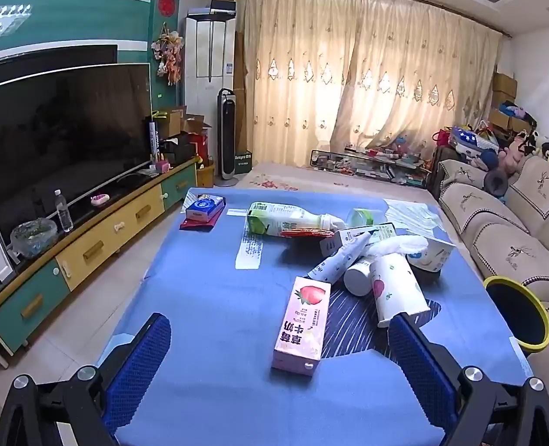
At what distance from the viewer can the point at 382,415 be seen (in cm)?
20.9

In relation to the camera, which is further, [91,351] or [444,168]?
[444,168]

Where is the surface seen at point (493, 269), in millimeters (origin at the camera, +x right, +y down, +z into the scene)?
(1163, 217, 1050)

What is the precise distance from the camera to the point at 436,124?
244.0 cm

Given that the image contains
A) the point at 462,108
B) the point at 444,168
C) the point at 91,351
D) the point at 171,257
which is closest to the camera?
the point at 171,257

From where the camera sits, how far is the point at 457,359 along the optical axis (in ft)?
0.86

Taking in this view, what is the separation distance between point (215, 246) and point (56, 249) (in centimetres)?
111.1

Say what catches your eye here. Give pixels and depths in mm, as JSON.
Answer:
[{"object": "blue box", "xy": [204, 208], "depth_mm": 530}, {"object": "blue tablecloth", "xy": [213, 305], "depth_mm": 344}, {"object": "TV", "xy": [61, 140], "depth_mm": 1144}, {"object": "green-and-white bottle", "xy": [287, 218], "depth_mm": 472}, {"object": "pink strawberry milk carton", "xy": [302, 325], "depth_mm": 280}]

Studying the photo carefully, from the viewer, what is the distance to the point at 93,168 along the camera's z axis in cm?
145.2

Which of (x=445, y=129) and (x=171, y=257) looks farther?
(x=445, y=129)

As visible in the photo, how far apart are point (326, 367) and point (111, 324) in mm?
1240

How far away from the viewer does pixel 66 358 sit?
33.63 inches

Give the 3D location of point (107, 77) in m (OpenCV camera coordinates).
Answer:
(-1.106, -0.999, 1.338)

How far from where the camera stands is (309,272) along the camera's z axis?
0.42 m

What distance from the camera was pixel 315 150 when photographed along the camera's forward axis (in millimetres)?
2832

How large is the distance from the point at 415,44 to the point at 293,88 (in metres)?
1.47

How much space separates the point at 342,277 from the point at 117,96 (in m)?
1.90

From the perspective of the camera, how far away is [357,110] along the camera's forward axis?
267.5cm
